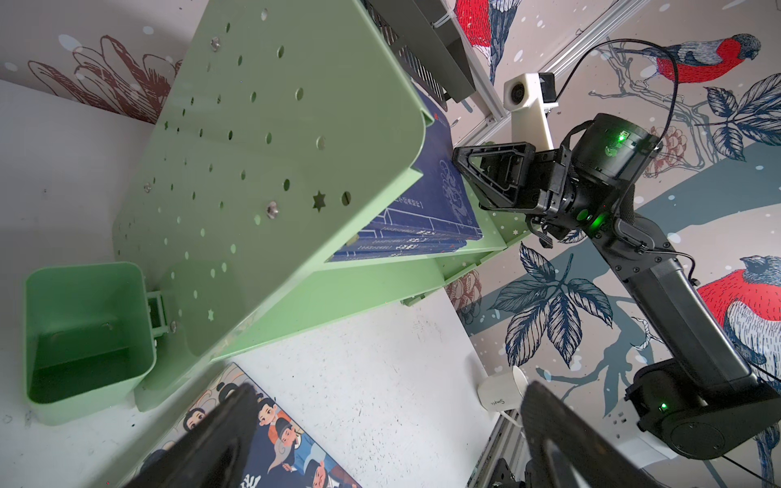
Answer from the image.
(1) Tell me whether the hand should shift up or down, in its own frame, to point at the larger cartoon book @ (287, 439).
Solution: Go down.
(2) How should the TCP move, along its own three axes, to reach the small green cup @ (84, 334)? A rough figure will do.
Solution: It's 28 cm left, 10 cm down and 13 cm forward in the gripper's frame.
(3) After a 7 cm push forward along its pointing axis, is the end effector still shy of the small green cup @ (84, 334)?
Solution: Yes
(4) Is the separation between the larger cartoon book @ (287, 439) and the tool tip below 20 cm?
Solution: No
